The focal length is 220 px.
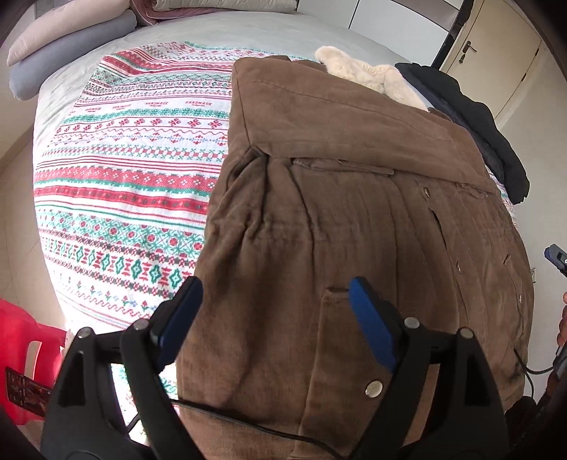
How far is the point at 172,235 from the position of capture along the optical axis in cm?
17.8

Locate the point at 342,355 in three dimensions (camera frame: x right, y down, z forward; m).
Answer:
(0.047, 0.091, 0.126)

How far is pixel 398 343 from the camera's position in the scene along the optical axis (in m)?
0.062

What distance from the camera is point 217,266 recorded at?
5.70 inches

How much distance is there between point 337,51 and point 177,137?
36.8cm

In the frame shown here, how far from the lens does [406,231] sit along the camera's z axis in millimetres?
192

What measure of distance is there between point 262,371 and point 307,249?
95 millimetres

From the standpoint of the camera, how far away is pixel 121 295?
0.469 ft

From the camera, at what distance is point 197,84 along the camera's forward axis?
303 mm

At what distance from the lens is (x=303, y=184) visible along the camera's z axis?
197 millimetres

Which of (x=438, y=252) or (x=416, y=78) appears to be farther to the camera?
(x=416, y=78)

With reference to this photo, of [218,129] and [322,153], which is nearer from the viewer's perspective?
[322,153]

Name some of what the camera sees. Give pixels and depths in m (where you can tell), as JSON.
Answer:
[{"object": "red plastic stool", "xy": [21, 340]}, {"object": "large brown coat", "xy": [354, 219], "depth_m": 0.186}, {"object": "patterned red-green-white blanket", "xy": [135, 170], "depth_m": 0.203}, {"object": "cream fleece collar", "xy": [358, 71], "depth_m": 0.312}]

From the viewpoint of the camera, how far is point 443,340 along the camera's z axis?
2.33 inches

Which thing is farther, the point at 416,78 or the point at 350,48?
the point at 350,48

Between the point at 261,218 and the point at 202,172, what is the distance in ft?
0.313

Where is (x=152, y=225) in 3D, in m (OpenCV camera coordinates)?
(-0.112, 0.002, 0.178)

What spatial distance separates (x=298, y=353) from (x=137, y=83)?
0.486 m
